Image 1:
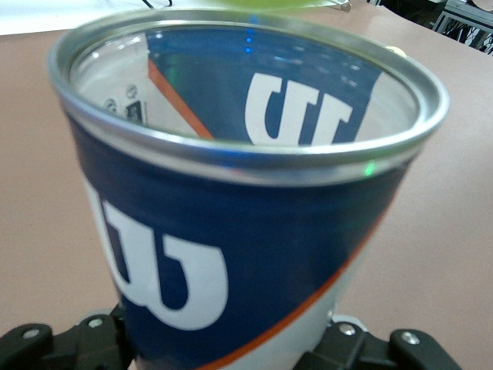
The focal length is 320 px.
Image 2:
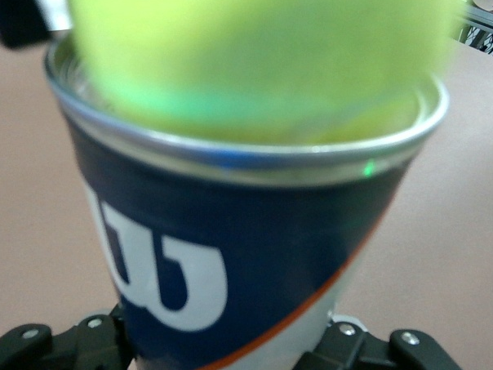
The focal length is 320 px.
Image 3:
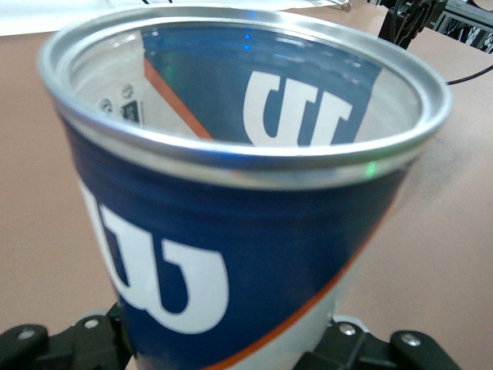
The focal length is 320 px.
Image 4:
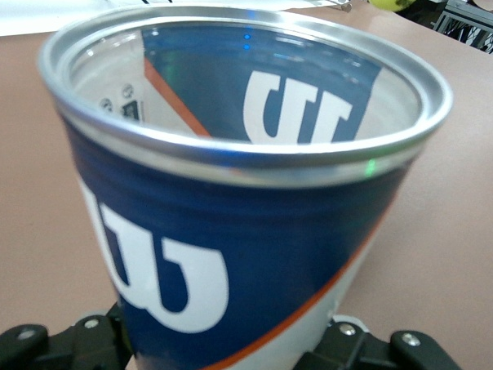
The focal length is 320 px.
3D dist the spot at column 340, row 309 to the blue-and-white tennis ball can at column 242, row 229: 22.0 cm
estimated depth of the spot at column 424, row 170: 40.0 cm
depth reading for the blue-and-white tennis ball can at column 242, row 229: 6.4 cm
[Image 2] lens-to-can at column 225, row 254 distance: 7.0 cm
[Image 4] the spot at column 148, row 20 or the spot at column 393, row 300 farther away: The spot at column 393, row 300
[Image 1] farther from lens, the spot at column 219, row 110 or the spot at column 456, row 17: The spot at column 456, row 17
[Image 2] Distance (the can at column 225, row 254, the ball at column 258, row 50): 7.3 cm
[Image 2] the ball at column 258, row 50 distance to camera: 10.8 cm
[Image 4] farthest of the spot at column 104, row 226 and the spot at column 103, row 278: The spot at column 103, row 278
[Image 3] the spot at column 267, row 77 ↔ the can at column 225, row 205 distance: 8.0 cm
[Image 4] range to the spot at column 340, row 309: 25.0 cm
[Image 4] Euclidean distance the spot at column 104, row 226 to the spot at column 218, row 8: 9.3 cm
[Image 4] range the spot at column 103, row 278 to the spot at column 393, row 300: 23.3 cm
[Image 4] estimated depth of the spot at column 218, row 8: 12.1 cm
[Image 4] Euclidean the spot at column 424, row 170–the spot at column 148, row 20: 39.2 cm
